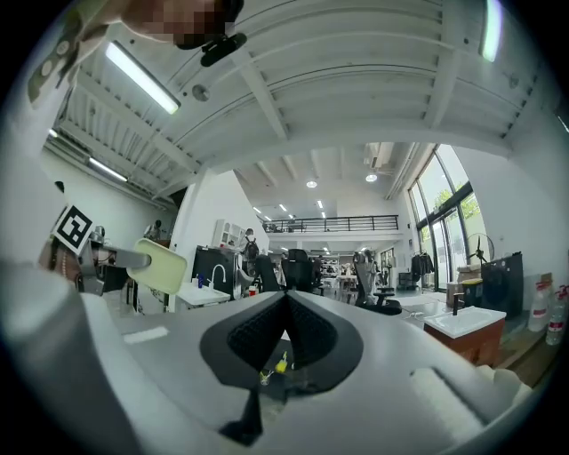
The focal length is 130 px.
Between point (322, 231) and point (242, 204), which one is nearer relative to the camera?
point (242, 204)

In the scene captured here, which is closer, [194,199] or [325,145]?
[325,145]

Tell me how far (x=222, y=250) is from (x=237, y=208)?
2.37 metres

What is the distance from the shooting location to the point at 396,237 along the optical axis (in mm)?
5313

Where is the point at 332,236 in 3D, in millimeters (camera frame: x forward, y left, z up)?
(6522, -2268, -634)

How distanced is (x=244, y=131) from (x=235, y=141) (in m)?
0.26

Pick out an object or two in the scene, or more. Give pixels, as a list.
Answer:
- dish (160, 266)

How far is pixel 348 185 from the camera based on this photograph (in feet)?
22.52

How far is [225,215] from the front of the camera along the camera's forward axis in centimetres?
347.0

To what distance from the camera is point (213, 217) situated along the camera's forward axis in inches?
121.25

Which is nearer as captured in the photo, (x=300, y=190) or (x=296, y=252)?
(x=296, y=252)

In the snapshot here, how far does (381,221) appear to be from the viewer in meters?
5.91

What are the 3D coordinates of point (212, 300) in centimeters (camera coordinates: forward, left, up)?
(110.0, 71.8, -74.5)

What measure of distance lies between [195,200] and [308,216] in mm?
6201

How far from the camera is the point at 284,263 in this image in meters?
1.83

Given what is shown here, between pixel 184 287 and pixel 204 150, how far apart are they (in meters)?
2.14

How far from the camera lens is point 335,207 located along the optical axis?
23.091ft

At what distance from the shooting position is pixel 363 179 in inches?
258.29
